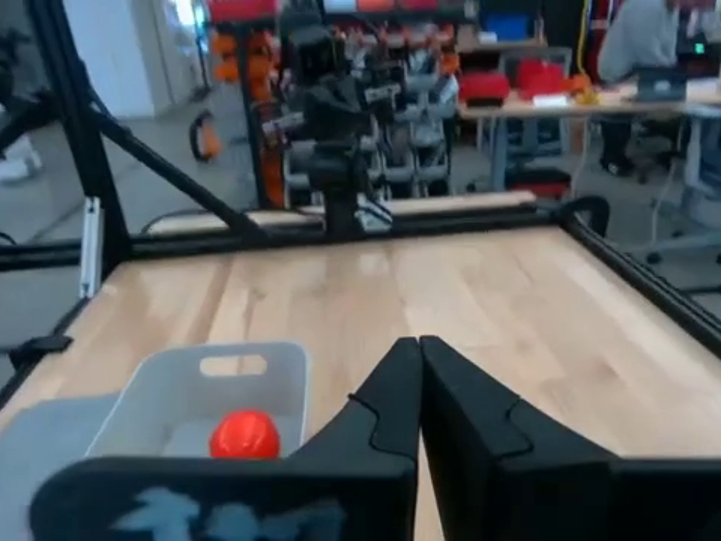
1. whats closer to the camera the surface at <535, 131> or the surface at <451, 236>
surface at <451, 236>
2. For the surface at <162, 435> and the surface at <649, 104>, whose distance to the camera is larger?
surface at <649, 104>
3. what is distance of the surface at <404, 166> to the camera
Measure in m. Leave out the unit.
2.490
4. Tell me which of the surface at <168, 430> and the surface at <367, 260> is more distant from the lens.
surface at <367, 260>
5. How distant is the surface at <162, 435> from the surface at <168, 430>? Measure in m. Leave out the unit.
0.010
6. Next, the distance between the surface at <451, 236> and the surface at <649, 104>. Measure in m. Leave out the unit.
2.138
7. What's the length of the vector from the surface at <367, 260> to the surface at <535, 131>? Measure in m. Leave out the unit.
2.912
